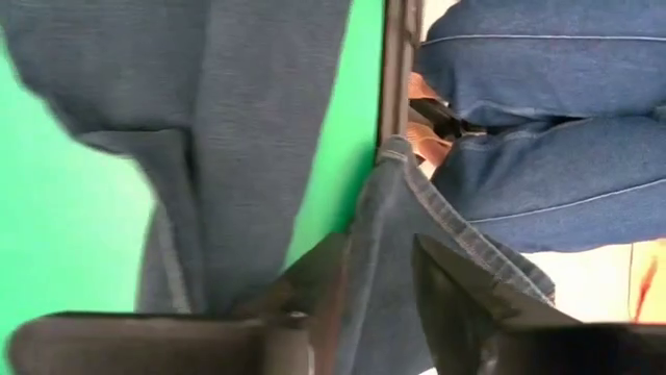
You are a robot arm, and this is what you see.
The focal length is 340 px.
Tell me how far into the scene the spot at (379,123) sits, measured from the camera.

25.5cm

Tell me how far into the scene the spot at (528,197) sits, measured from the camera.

49.3cm

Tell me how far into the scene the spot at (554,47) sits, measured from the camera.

45.6cm

